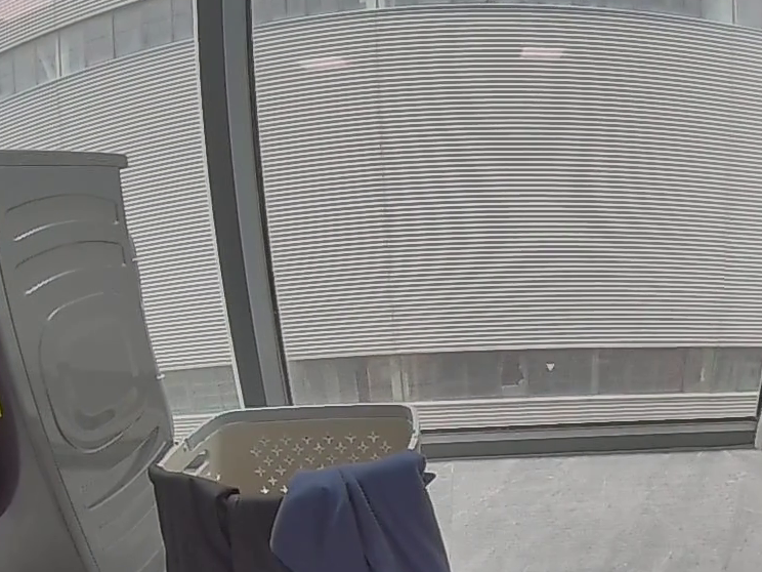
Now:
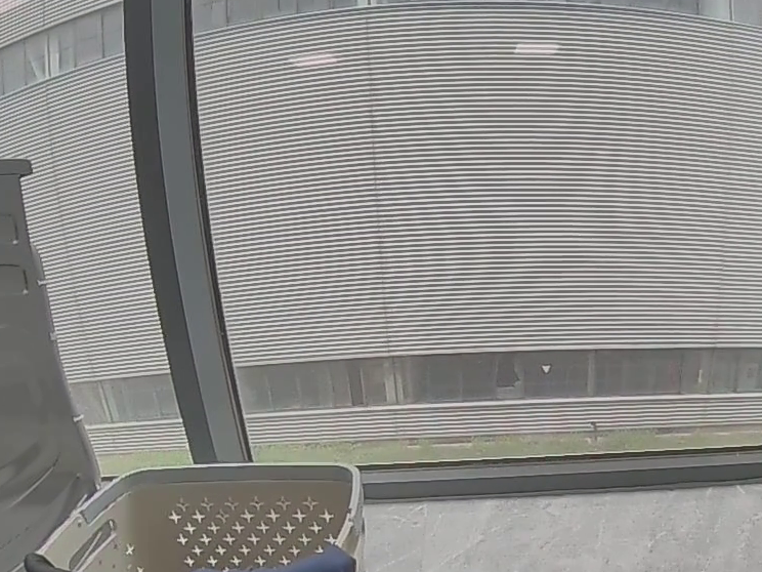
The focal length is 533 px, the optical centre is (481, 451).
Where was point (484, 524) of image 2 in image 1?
[504, 477]
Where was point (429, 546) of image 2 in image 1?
[458, 494]
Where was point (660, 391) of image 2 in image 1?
[655, 366]
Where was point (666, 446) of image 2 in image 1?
[661, 415]
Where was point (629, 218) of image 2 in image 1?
[628, 216]
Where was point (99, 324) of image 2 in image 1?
[161, 303]
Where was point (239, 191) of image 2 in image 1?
[292, 188]
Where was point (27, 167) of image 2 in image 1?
[122, 160]
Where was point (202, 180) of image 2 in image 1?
[259, 172]
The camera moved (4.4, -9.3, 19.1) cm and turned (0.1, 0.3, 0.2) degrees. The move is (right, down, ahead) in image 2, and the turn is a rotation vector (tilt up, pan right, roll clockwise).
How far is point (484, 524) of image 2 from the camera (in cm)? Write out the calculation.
Same point in image 1: (504, 477)
Lens distortion: small
Corrected for the turn = (504, 477) rotated by (-0.1, -0.3, -0.2) degrees = (501, 478)
Disparity in y = 478 - 524 = -46 px
Pixels from centre = 478 - 451 = 27 px
Depth = (focal length × move down - pixels from centre × move ahead) / disparity = (533 × (-9.3) - 27 × 19.1) / (-46) = (-4956.9 - 515.7) / (-46) = -5472.6 / (-46) = 119.0 cm
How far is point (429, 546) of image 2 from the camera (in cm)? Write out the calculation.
Same point in image 1: (458, 494)
Lens distortion: small
Corrected for the turn = (458, 494) rotated by (-0.1, -0.3, -0.2) degrees = (455, 495)
Disparity in y = 495 - 546 = -51 px
Pixels from centre = 495 - 451 = 44 px
Depth = (focal length × move down - pixels from centre × move ahead) / disparity = (533 × (-9.3) - 44 × 19.1) / (-51) = (-4956.9 - 840.4) / (-51) = -5797.3 / (-51) = 113.7 cm
